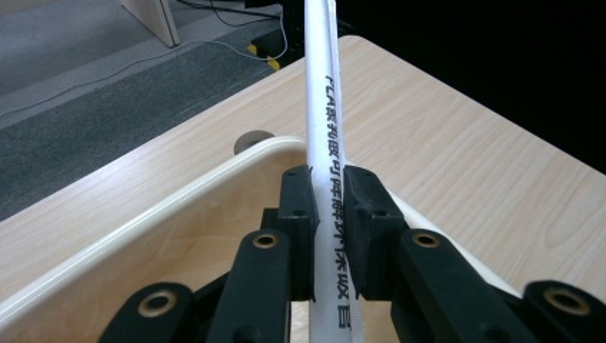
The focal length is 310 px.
the long white paper-wrapped stick seen at (329, 153) z-depth: 0.11 m.
the surface at (33, 206) observed depth: 0.28 m.
the long white paper-wrapped stick seen at (329, 153) ↔ the surface at (283, 226) distance: 0.04 m.
the surface at (480, 196) distance to camera: 0.31 m.
range to the surface at (283, 226): 0.08 m.
front-most of the surface at (359, 192), the surface at (107, 216): The surface at (359, 192).
the surface at (126, 163) camera range: 0.31 m.
